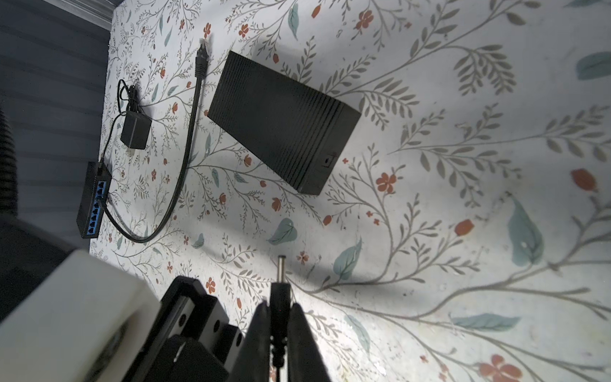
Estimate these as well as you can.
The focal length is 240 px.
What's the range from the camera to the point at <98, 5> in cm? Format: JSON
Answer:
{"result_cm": 51.0}
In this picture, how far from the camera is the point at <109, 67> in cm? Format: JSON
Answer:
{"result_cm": 48.9}
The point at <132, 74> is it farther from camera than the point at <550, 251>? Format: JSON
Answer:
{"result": true}
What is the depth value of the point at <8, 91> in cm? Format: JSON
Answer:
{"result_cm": 42.1}
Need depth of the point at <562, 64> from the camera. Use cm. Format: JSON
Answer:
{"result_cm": 12.7}
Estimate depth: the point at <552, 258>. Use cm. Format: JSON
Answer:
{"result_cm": 13.0}
